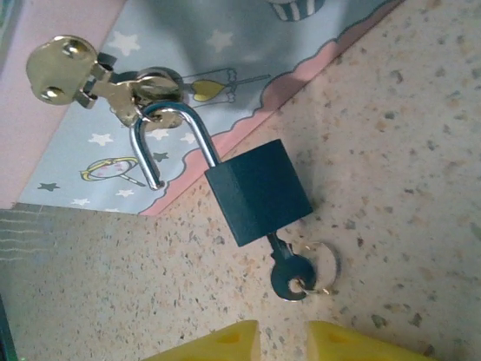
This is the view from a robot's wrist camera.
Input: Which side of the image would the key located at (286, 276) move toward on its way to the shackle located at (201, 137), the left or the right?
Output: Left
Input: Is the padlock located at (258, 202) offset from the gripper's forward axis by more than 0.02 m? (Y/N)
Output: Y
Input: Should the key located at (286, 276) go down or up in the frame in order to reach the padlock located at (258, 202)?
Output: Up
